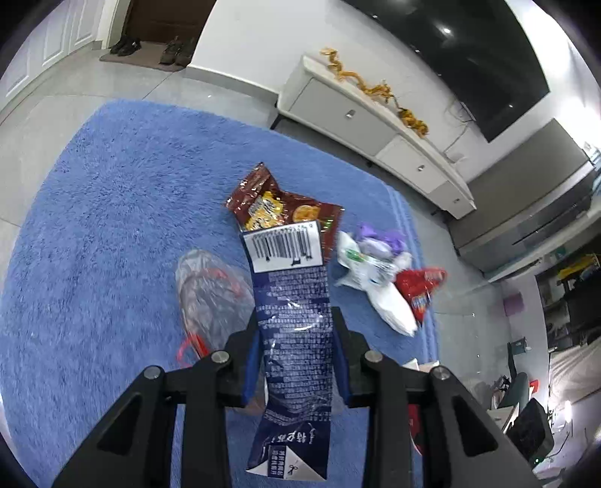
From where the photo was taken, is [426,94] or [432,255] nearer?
[426,94]

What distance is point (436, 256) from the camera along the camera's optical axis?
4.907 ft

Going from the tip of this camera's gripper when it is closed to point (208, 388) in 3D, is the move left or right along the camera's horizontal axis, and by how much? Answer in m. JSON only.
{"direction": "left", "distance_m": 0.027}

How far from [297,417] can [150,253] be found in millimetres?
175

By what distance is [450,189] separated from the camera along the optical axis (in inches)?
56.89

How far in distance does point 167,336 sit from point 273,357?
0.376ft

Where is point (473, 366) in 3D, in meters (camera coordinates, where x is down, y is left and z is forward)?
(0.911, -1.419, 1.283)

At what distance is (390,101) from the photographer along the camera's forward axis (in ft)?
3.557

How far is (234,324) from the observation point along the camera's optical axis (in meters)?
0.170

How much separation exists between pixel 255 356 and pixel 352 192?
0.323 m

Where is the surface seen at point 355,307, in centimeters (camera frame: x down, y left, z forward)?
(6.5, -7.1, 26.5)

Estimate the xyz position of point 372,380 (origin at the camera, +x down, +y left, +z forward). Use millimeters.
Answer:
(45, -27, 70)

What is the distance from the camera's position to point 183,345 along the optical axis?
16.2 centimetres

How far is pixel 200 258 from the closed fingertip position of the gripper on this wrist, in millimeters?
98

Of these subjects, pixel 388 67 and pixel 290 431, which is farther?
pixel 388 67

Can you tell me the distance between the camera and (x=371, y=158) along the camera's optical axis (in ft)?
4.221

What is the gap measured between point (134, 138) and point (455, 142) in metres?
1.990

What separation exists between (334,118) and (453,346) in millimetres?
1588

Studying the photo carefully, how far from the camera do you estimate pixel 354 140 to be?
3.847 ft

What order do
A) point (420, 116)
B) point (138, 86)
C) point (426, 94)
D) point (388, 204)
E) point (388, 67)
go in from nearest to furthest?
point (388, 204) < point (138, 86) < point (388, 67) < point (426, 94) < point (420, 116)

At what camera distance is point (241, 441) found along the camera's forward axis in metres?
0.145

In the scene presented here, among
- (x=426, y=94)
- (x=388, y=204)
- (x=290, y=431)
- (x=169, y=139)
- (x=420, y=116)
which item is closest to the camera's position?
(x=290, y=431)

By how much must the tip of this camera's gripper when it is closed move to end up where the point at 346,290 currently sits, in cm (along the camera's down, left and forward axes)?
(1.0, -5.9, 13.9)

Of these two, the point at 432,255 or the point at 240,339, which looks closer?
the point at 240,339

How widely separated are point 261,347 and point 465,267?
8.016 feet

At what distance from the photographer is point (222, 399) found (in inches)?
2.44

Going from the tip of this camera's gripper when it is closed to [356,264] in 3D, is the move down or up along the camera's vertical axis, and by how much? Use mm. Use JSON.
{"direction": "up", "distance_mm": 23}
